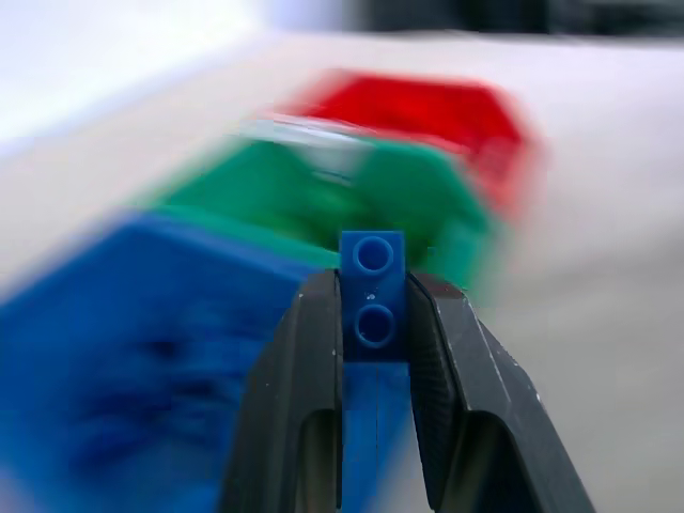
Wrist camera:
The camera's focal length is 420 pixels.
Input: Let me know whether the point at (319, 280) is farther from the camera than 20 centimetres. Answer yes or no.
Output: no
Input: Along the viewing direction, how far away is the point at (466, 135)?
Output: 34.2 centimetres
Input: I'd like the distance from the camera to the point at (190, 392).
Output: 20.8 centimetres
